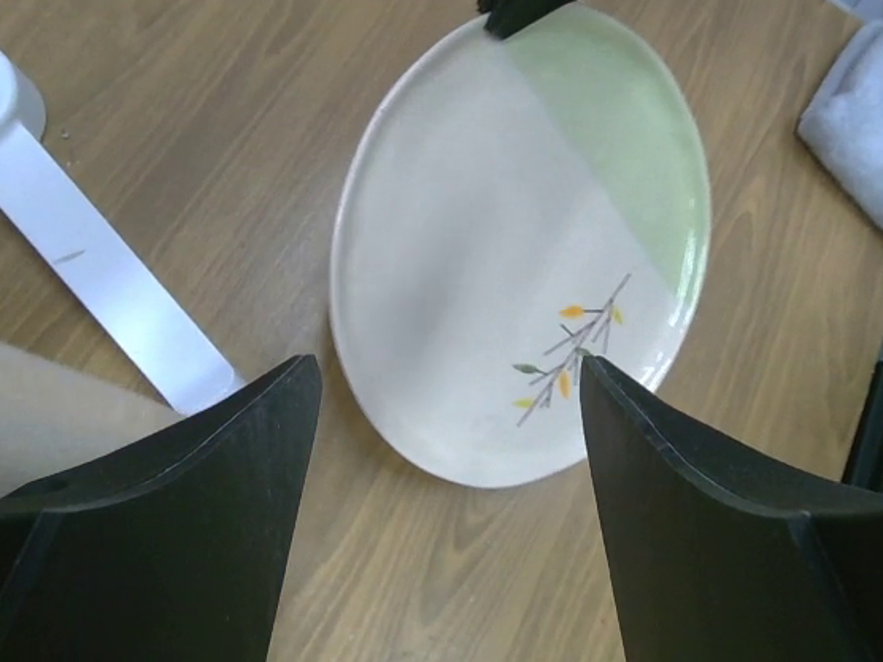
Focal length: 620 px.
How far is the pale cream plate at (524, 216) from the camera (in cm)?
25.8
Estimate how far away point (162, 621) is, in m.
0.076
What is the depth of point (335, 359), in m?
0.303
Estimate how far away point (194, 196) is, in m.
0.304
